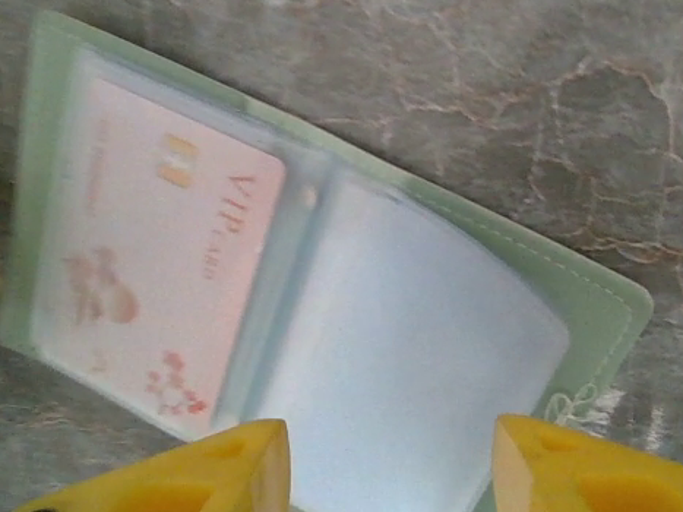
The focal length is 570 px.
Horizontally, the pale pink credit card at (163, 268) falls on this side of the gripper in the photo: left
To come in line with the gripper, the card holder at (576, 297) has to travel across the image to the left.
